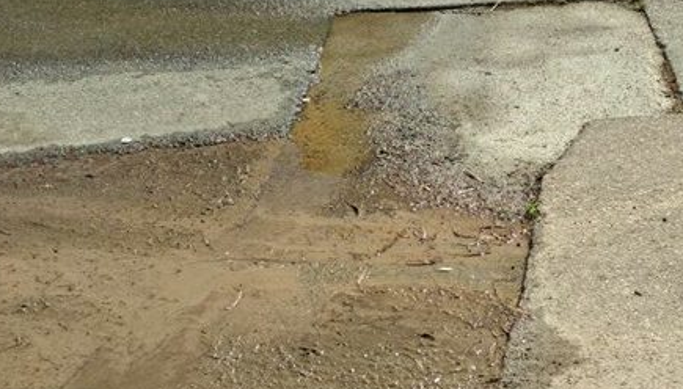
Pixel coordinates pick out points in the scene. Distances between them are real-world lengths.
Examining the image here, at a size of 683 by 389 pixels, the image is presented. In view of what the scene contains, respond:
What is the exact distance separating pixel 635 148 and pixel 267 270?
72.5 inches

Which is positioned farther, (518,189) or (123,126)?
(123,126)

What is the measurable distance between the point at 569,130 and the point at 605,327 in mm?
1732

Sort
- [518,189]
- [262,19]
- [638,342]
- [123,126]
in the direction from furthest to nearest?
1. [262,19]
2. [123,126]
3. [518,189]
4. [638,342]

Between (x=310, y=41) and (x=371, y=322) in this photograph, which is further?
(x=310, y=41)

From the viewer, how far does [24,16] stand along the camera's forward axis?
27.8ft

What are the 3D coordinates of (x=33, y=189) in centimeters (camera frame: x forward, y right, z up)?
(601, -149, 3)

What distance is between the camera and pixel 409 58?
23.0ft

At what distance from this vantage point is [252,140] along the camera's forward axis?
6273mm

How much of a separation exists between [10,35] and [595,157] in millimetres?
4285

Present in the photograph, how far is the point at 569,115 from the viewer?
6079mm

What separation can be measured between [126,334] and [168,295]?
0.99 feet

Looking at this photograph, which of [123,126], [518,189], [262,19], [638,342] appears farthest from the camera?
[262,19]

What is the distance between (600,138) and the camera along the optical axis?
5772 millimetres

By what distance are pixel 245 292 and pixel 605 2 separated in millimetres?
3587

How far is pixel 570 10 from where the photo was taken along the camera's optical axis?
7.44 meters

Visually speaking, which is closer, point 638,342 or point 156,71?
point 638,342

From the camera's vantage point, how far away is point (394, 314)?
15.3 ft

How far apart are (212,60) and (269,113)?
962 mm

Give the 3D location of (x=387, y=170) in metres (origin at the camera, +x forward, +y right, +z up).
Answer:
(5.83, 0.22, 0.12)

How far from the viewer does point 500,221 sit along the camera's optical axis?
5241 millimetres

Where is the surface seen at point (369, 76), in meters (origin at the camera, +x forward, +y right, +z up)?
(6.84, 0.16, 0.66)

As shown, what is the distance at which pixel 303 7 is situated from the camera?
7997 millimetres
